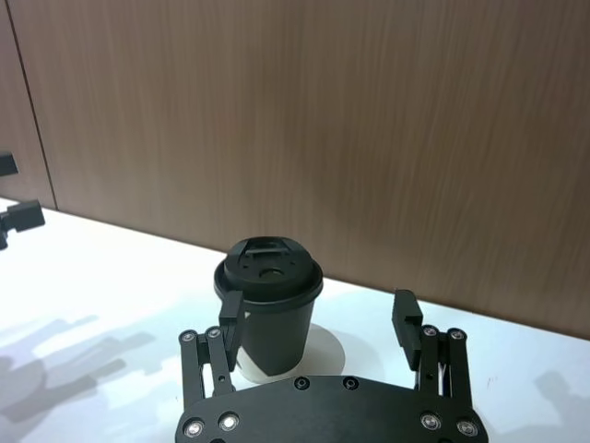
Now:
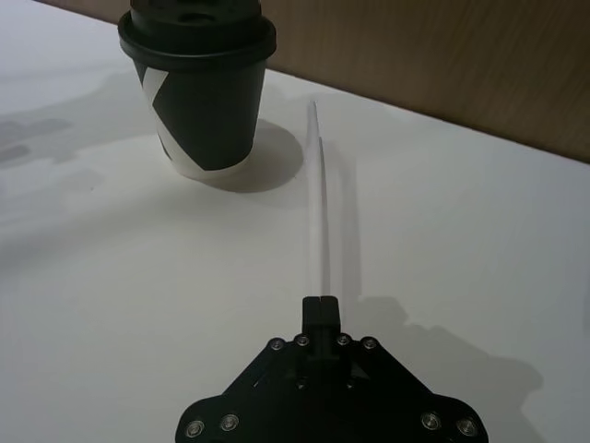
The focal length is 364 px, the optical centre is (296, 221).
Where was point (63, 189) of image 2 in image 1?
[153, 399]
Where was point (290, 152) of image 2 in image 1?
[333, 351]
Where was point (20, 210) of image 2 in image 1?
[121, 422]
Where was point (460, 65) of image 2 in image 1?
[460, 267]
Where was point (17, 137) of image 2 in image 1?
[116, 352]
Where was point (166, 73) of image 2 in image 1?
[248, 313]
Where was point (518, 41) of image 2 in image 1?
[500, 250]
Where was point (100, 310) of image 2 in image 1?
out of view
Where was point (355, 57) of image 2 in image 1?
[374, 263]
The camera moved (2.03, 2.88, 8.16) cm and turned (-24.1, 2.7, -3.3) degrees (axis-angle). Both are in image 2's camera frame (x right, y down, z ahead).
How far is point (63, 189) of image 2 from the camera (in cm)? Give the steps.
In image 1: (153, 399)
Lens distortion: small
Corrected for the turn = (153, 399) rotated by (24.1, -2.7, 3.3) degrees = (143, 227)
Disparity in x = 143 − 63 = 80 px
Pixels from centre = 143 − 296 = -153 px
Depth = (focal length × move right − pixels from centre × move ahead) / disparity = (364 × 2.03 − (-153) × 8.16) / 80 = (738.92 − (-1248.48)) / 80 = 1987.4 / 80 = 24.8 cm
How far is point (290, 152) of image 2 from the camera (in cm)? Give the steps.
In image 1: (333, 351)
Lens distortion: small
Corrected for the turn = (333, 351) rotated by (24.1, -2.7, 3.3) degrees = (311, 194)
Disparity in y = 194 − 152 = 42 px
Pixels from centre = 194 − 221 = -27 px
Depth = (focal length × move down − pixels from centre × move ahead) / disparity = (364 × 2.88 − (-27) × 8.16) / 42 = (1048.32 − (-220.32)) / 42 = 1268.64 / 42 = 30.2 cm
